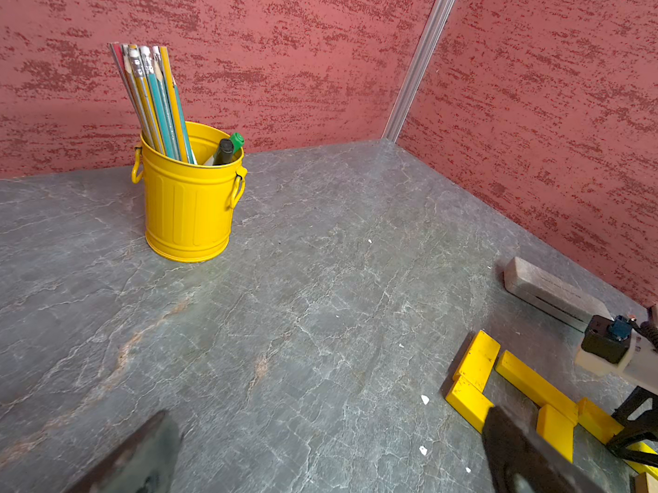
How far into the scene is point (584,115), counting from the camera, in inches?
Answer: 26.2 inches
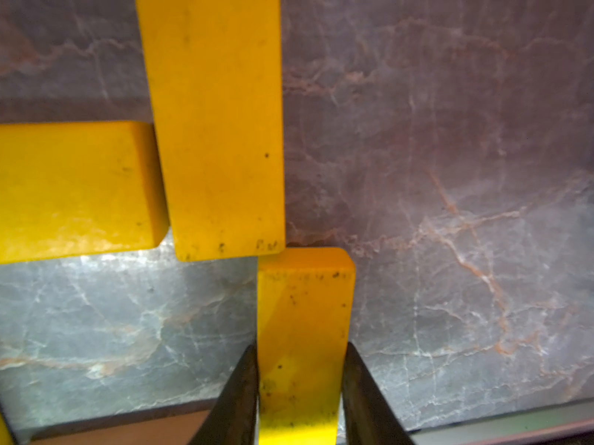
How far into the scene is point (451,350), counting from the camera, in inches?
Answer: 4.7 inches
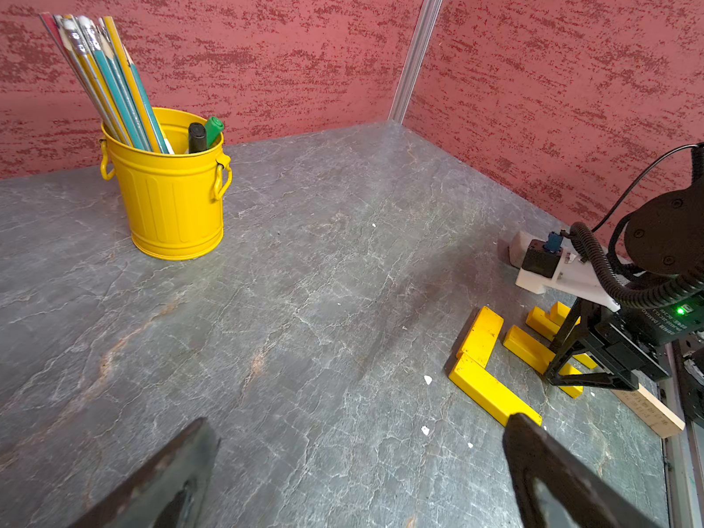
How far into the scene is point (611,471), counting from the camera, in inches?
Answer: 11.4 inches
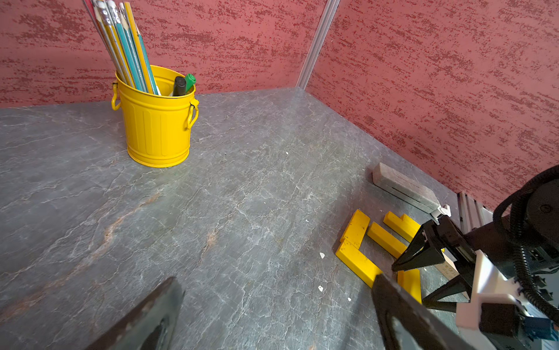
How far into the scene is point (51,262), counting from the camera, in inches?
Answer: 7.7 inches
